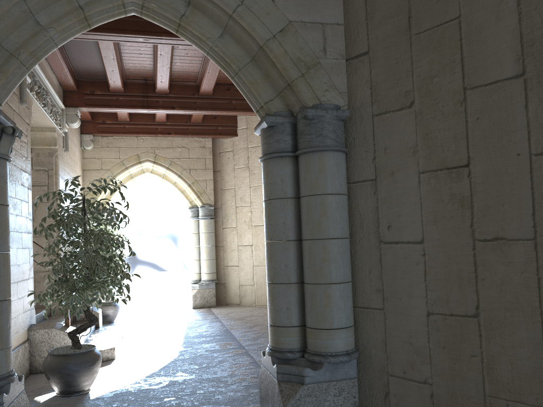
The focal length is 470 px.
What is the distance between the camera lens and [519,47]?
1.95m

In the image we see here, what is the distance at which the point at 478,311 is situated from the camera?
2077 millimetres

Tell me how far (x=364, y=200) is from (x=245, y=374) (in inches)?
77.5

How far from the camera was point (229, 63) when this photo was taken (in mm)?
2565

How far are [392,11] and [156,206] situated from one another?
314 inches

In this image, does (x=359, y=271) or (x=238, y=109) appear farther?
(x=238, y=109)

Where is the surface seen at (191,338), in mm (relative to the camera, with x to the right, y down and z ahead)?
(-916, 1295, 5356)

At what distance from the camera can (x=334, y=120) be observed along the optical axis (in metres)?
2.47

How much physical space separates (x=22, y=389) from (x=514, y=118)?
269 cm

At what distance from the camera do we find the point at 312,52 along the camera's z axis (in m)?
2.49

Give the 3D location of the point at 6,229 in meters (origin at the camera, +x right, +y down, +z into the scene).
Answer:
(-1.30, 0.02, 2.31)

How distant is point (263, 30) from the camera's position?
243cm

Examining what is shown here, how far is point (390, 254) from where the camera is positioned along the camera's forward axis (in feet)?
7.90

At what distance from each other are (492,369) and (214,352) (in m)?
3.05

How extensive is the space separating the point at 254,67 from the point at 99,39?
7.65 ft

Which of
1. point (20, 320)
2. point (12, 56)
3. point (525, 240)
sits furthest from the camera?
point (20, 320)

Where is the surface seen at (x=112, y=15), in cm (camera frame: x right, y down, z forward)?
(-83, -110, 247)

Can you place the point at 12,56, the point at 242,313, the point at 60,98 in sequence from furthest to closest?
the point at 242,313 > the point at 60,98 > the point at 12,56

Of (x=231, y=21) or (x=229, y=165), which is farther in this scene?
(x=229, y=165)

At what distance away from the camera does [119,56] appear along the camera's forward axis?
5.39 metres

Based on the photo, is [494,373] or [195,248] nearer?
[494,373]

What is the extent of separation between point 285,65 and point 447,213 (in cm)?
111

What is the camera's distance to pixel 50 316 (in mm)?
5464
